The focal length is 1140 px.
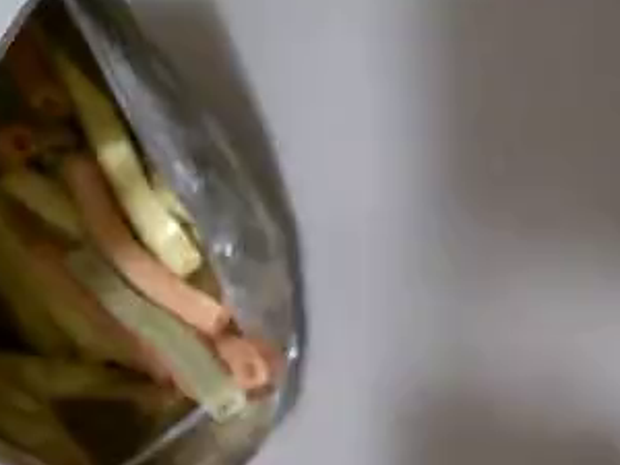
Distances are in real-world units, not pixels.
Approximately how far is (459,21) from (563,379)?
0.055 m

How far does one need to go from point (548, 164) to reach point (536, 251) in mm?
14

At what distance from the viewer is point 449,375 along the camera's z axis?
18.7 centimetres

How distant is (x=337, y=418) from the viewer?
0.717ft

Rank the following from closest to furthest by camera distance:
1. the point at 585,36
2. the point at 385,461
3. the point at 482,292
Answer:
the point at 585,36
the point at 482,292
the point at 385,461

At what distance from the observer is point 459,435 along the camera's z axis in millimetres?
190

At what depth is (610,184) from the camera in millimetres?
147

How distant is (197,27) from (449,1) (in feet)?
0.228

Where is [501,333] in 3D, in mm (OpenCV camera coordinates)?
(29, 16, 174)

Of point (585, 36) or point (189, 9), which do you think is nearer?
point (585, 36)

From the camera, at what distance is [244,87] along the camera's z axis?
0.683 ft

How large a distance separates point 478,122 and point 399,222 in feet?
0.090

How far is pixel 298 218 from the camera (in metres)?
0.207

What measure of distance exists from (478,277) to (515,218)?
14 mm

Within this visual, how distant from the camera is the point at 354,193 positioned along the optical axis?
0.192 meters

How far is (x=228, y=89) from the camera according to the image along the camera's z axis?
8.41 inches

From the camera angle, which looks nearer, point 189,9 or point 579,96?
point 579,96

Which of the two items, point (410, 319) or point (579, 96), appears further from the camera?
point (410, 319)

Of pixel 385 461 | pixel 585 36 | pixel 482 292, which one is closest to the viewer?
pixel 585 36

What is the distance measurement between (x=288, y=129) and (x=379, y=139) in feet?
0.079

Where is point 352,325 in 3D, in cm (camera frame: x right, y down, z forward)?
(0.8, 1.7, 20.5)

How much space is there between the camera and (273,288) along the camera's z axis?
0.198m

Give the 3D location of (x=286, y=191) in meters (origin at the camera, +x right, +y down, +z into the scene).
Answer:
(-0.004, -0.008, 0.208)
